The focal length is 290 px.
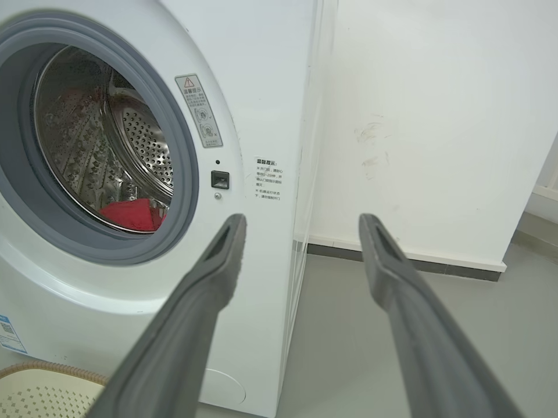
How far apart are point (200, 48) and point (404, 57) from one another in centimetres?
68.3

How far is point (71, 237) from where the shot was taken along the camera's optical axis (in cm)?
47.3

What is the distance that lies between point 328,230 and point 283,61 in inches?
31.57

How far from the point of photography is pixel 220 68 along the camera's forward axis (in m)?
0.289

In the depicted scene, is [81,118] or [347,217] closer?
[81,118]

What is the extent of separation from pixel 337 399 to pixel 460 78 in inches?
34.01

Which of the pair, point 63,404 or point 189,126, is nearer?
point 189,126

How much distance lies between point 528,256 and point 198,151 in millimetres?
1378

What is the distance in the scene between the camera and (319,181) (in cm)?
92.0

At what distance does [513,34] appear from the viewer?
0.670 meters

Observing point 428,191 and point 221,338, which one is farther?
point 428,191

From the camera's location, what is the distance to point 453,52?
720 millimetres

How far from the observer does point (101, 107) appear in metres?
0.775

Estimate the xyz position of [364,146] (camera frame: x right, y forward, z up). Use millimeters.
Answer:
(268, 877, 198)

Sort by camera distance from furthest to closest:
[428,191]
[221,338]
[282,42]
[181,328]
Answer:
[428,191], [221,338], [282,42], [181,328]

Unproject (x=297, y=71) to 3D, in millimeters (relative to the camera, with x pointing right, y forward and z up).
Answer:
(18, 275, 134)

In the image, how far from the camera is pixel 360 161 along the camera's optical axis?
0.898 meters

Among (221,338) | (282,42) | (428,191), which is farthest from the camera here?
(428,191)

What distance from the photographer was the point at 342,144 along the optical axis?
89.3 centimetres

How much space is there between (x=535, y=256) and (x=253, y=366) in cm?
128.4

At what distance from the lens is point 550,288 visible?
3.037 ft

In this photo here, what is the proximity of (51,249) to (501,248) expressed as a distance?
3.903 ft

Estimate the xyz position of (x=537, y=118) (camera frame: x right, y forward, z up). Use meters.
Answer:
(0.723, 0.728, 0.255)
